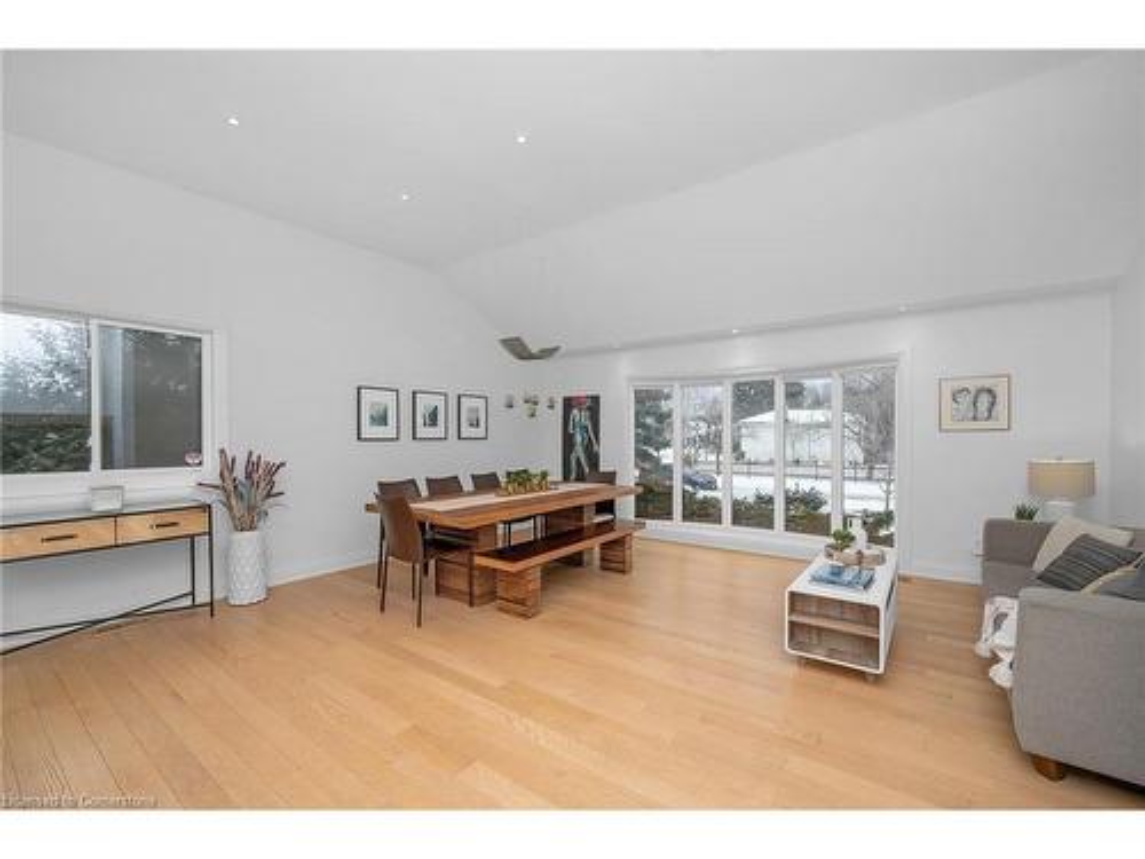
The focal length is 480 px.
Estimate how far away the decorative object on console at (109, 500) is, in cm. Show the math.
Edge pixels: (88, 498), (124, 498)
Real span ≈ 22.3 cm
Span in pixels = 124 - 88 = 36 px
Depth = focal length × real span / span in pixels = 480 × 22.3 / 36 = 297.3 cm
